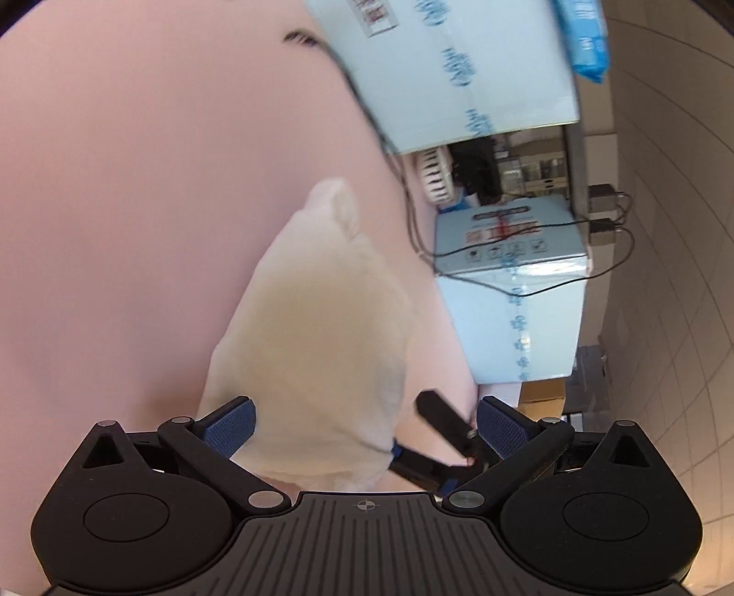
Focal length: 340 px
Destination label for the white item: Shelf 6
Please report the distance between the lens and the spot at pixel x=148, y=309. Give it in cm. Answer in a sentence.
From where the picture was taken, the spot at pixel x=148, y=309 is about 12.9 centimetres away.
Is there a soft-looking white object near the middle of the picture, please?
Yes, there is.
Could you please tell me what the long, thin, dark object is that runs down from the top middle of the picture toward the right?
It is a dark cable.
What's the z-distance of the pink table seen at x=138, y=184 from the camera? Give it in cm. Answer in a sentence.
The distance between the lens and the pink table seen at x=138, y=184 is 12.4 centimetres.
depth from camera for the spot at pixel x=546, y=175
Give it in cm. Answer in a sentence.
In this image, the depth of the spot at pixel x=546, y=175 is roughly 338.6 centimetres.
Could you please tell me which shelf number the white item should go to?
The white item should go to shelf 6.
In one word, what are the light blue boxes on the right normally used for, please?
Packaging
